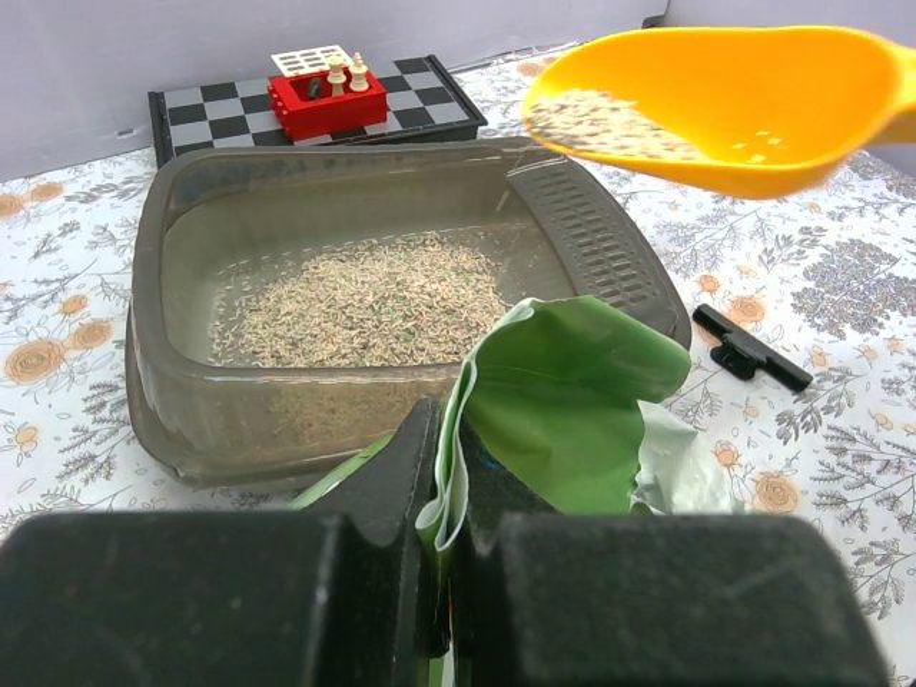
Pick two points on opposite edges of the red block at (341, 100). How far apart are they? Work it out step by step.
True size ≈ 10.8 cm
Edges: (273, 110), (385, 95)
Size in the image = √((385 − 273)² + (110 − 95)²) = 113 px
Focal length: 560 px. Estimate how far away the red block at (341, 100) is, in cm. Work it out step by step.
Distance = focal length × true size ÷ size in the image = 560 × 10.8 ÷ 113 = 53.5 cm
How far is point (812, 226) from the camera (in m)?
0.555
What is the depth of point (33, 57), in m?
0.507
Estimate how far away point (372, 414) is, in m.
0.296
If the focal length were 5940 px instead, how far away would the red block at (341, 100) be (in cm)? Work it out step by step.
Distance = focal length × true size ÷ size in the image = 5940 × 10.8 ÷ 113 = 567.7 cm
